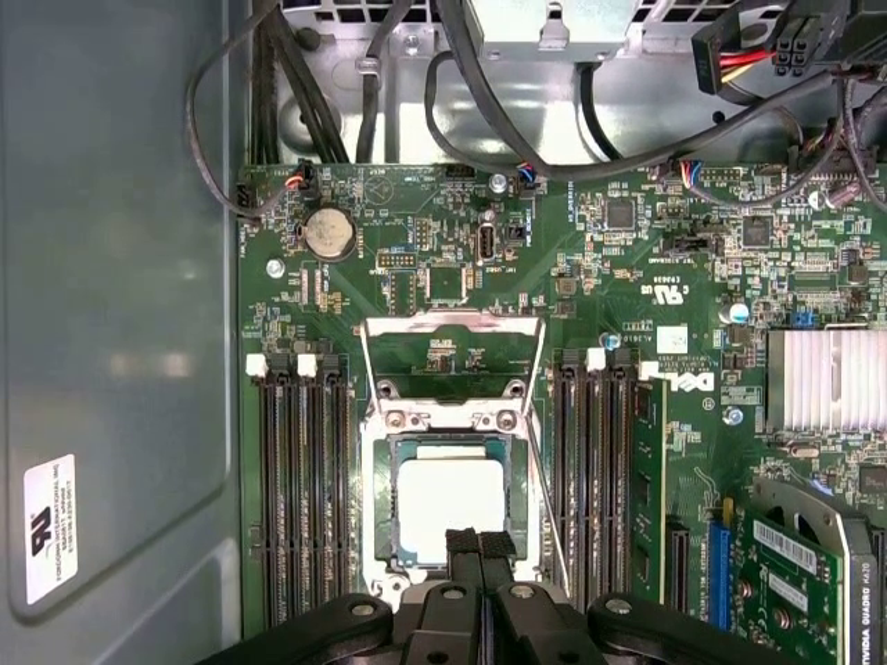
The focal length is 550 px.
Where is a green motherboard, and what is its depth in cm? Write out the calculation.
Position in the image: (624, 301)
Edges: (241, 407), (773, 416)
Apparent span = √((773 − 241)² + (416 − 407)²) = 532 px
Actual span ≈ 22.7 cm
Depth = focal length × actual span / apparent span = 550 × 22.7 / 532 = 23.5 cm
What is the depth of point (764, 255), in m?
0.23
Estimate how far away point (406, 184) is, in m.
0.23
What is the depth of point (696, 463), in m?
0.23
